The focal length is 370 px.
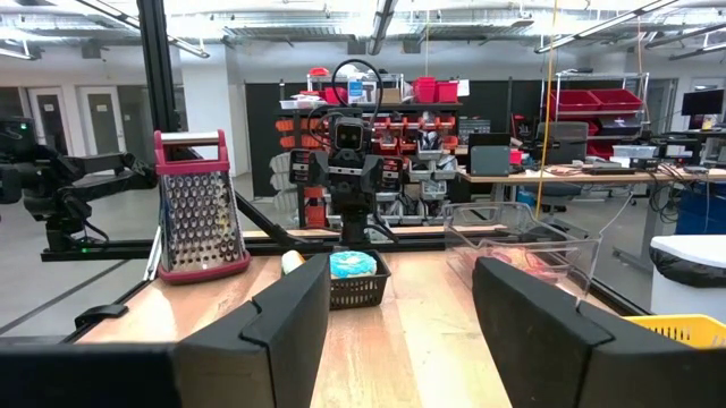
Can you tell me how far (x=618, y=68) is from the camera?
5046 mm

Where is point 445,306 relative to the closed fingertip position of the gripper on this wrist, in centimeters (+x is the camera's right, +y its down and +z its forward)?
(10.6, 12.9, 42.4)

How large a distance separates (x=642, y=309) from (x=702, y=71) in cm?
635.7

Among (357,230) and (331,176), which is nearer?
(331,176)

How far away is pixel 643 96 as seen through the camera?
15.068 ft

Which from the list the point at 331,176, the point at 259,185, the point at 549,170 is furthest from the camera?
the point at 259,185

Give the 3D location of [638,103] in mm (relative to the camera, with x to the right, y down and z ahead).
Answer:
(3291, -1230, 4377)

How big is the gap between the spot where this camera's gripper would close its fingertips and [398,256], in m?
0.633

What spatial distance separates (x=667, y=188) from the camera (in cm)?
265.4

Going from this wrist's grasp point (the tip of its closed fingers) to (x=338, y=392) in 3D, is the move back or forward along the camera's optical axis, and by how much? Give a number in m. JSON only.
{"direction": "forward", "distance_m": 0.251}

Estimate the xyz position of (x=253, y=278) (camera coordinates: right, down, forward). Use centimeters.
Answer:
(-19.7, 12.8, 64.4)

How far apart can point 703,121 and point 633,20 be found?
1481 millimetres

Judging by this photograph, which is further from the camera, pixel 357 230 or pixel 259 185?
pixel 259 185

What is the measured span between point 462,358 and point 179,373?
0.429 m

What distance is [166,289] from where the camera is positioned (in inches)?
23.77

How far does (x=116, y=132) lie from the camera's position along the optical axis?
5.059 metres

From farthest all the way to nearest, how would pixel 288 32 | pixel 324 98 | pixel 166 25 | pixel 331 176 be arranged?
1. pixel 288 32
2. pixel 324 98
3. pixel 166 25
4. pixel 331 176

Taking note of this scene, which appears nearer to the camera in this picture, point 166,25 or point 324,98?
point 166,25

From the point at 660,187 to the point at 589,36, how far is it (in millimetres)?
3346

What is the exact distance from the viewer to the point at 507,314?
0.275 feet

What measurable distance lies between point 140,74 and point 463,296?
5.871 meters

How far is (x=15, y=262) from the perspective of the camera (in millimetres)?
3363

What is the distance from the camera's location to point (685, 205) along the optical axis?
2614mm

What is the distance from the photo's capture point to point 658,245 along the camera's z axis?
1.467 metres

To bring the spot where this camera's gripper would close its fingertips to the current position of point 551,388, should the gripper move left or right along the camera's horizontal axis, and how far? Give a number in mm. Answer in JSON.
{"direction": "right", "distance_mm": 24}

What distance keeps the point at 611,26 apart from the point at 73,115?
284.95 inches

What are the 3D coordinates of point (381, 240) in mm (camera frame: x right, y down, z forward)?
(35, 75, 779)
